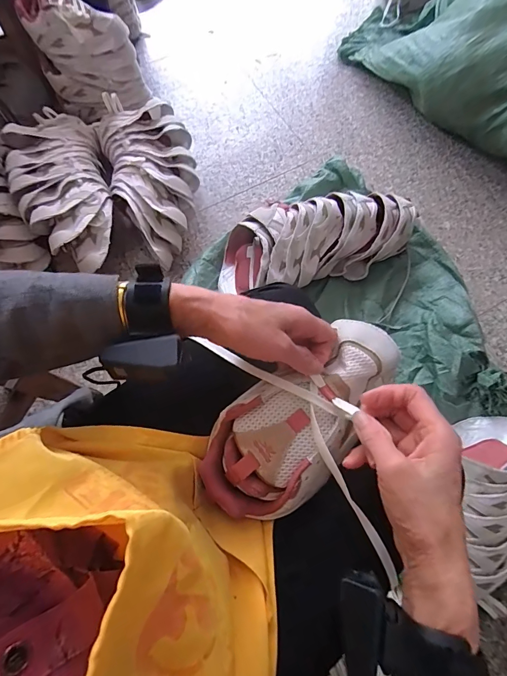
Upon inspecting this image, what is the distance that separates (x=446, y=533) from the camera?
23.1 centimetres

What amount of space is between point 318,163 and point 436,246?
1.147 feet

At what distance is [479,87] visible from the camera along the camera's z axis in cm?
76.8

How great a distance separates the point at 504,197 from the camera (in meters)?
0.857

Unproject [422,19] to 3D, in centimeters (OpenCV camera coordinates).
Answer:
(44.4, -83.9, 94.3)

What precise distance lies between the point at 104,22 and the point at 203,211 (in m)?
0.391

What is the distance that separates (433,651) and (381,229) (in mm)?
687

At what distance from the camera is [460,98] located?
2.632 feet

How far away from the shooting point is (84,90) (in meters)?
0.795

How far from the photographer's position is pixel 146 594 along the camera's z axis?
0.621 ft

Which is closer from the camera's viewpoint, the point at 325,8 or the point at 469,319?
the point at 469,319

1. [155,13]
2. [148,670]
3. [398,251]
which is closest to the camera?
[148,670]

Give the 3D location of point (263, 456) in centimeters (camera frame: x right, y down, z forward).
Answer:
(0.9, 10.5, 31.7)

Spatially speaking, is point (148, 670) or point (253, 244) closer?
point (148, 670)

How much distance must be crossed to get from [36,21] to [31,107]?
0.254 meters

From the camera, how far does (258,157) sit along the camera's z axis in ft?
2.965

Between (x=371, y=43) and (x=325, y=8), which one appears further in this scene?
(x=325, y=8)

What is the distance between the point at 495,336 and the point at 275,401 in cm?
65.6

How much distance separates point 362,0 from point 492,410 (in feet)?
3.737

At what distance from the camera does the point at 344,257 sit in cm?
77.5

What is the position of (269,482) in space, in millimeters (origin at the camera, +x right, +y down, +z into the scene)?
(15, 128, 319)

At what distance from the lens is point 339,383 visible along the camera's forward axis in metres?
0.330

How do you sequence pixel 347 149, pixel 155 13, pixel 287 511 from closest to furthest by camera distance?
pixel 287 511 < pixel 347 149 < pixel 155 13
